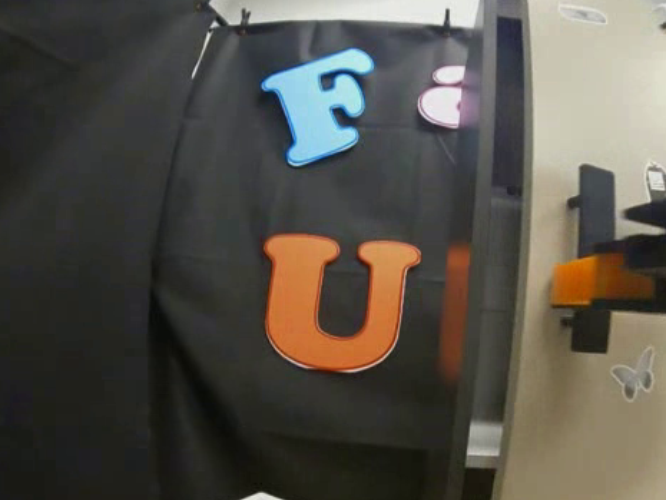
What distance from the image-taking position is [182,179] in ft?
3.224

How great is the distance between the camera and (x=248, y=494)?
2.580 ft

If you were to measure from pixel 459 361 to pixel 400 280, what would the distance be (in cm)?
46.6

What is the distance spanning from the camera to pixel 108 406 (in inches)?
28.63

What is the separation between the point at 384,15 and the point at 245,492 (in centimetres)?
140.5

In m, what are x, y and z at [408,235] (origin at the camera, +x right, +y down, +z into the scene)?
(0.148, -0.034, 0.895)

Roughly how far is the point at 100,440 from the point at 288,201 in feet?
2.120

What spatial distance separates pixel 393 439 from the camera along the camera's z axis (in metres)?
0.752

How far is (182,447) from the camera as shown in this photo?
2.693 feet

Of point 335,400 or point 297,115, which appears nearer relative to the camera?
point 335,400

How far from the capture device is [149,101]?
91.5cm

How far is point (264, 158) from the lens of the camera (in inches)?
39.44

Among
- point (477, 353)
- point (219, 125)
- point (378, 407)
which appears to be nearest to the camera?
point (477, 353)

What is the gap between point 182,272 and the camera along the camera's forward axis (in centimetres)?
90.4

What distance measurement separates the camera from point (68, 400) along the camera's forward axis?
660 mm

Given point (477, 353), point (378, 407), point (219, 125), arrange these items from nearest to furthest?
point (477, 353), point (378, 407), point (219, 125)

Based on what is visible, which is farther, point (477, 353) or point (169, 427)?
point (169, 427)

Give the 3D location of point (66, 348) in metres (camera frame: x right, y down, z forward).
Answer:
(-0.471, 0.165, 0.683)

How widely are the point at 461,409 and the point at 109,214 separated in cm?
74.2

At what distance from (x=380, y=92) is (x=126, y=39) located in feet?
2.026

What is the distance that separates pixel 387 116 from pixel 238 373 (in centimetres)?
70.5

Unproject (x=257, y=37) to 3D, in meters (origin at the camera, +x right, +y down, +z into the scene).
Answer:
(-0.236, -0.679, 1.152)

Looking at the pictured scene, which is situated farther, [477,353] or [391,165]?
[391,165]
